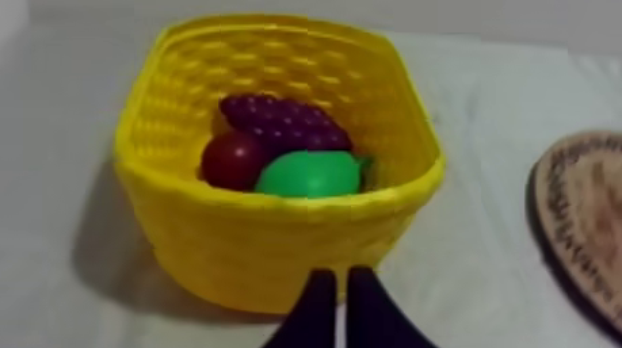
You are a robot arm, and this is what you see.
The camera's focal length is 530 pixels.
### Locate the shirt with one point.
I don't see any shirt in this image.

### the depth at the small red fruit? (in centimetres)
The estimated depth of the small red fruit from the camera is 37.4 centimetres.

